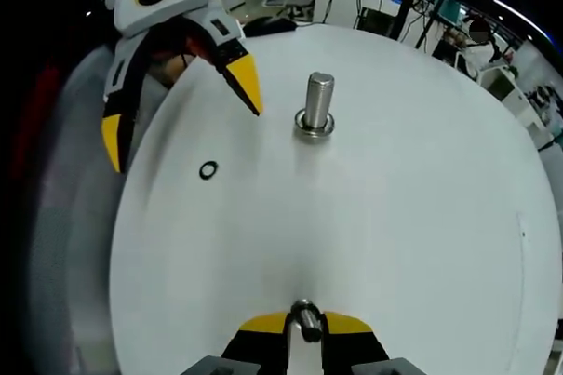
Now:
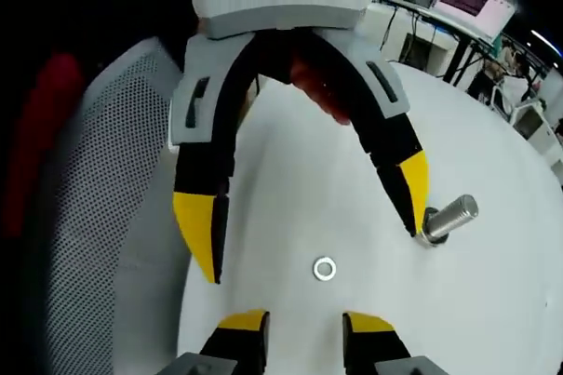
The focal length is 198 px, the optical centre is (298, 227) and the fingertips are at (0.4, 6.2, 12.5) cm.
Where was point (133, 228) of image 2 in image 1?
[88, 174]
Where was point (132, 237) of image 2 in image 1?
[87, 183]
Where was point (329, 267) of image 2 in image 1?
[213, 168]
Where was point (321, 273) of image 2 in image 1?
[206, 174]
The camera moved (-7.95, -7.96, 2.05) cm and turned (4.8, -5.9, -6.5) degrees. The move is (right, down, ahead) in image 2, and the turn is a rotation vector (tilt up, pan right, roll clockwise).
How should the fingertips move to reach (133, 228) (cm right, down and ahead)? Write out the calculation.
Same point in image 1: (88, 174)
Lens distortion: too large to triangulate
Estimated depth ≈ 13.7 cm
Right of the camera ≈ -15.4 cm
Down from the camera ≈ 0.1 cm
From the fingertips = (right, down, depth) − fingertips = (-15.4, 0.1, 13.7) − (0.4, 6.2, 12.5) = (-15.8, -6.1, 1.2) cm
Between the fingers? no
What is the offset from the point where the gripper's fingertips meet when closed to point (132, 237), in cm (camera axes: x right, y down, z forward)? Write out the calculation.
Same point in image 1: (87, 183)
Lens distortion: too large to triangulate
Estimated depth ≈ 13.7 cm
Right of the camera ≈ -15.6 cm
Down from the camera ≈ 0.9 cm
From the fingertips = (right, down, depth) − fingertips = (-15.6, 0.9, 13.7) − (0.4, 6.2, 12.5) = (-16.0, -5.3, 1.2) cm
Between the fingers? no
